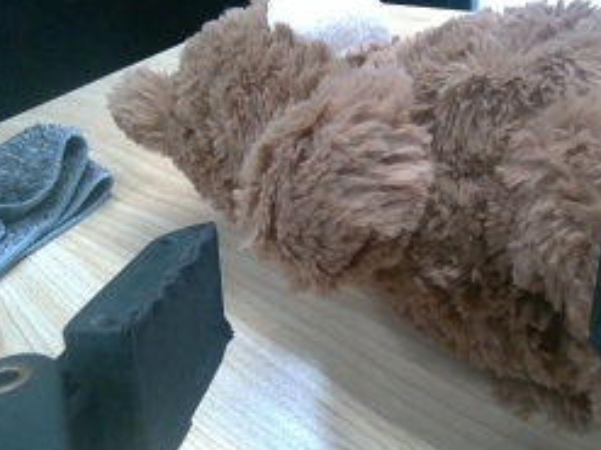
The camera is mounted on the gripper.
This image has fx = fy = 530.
please estimate depth for the point at (285, 344)
I need it in centimetres. Just the number. 23.2
Checking: how far is the point at (373, 203) from my camera right now in centimetres? Just the number. 14.5
depth of the point at (79, 363)
I need it in centimetres. Just the number. 6.7
